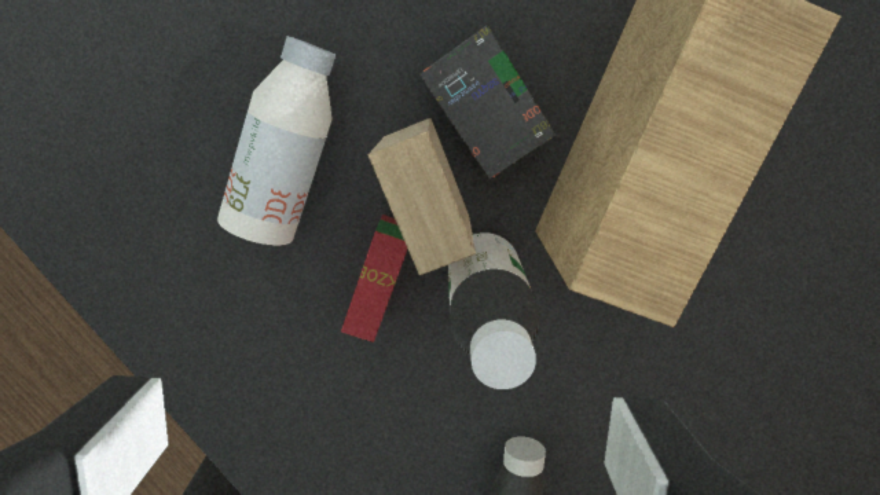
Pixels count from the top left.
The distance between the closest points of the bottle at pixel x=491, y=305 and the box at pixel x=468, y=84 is 3.8 cm.
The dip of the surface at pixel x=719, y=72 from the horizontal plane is 0°.
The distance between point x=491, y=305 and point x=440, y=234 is 5.0 cm.
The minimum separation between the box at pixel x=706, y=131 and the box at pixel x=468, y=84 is 1.8 cm.
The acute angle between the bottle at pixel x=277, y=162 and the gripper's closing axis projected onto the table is 71°.
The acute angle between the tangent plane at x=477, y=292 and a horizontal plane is 70°.
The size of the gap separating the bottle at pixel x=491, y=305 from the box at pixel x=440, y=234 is 1.0 cm.
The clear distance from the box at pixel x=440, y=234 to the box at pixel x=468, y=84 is 1.0 cm.
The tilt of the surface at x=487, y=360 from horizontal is 0°.
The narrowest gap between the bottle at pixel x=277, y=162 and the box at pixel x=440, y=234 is 3.3 cm.
